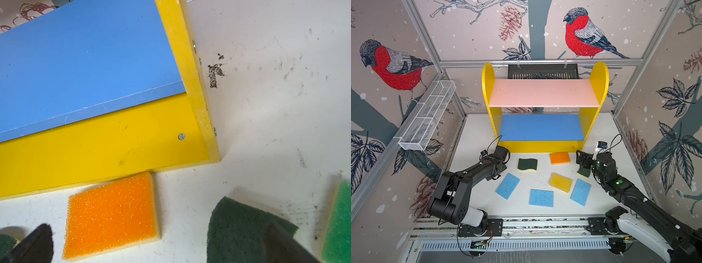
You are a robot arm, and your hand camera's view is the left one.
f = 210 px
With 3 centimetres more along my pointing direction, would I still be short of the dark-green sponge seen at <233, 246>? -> Yes.
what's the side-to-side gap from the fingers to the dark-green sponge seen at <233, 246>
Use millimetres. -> 67 right
